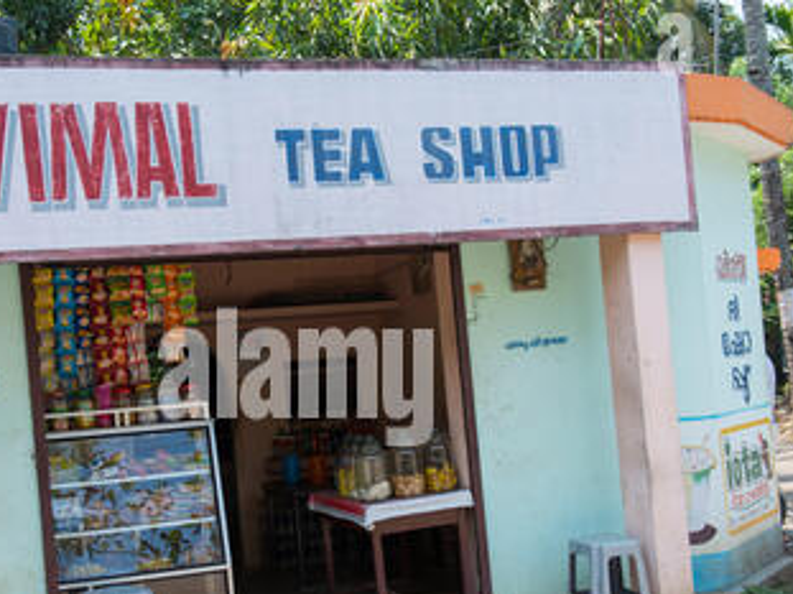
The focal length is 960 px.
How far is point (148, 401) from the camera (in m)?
7.205
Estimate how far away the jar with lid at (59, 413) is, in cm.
698.0
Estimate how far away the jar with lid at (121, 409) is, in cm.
715.2
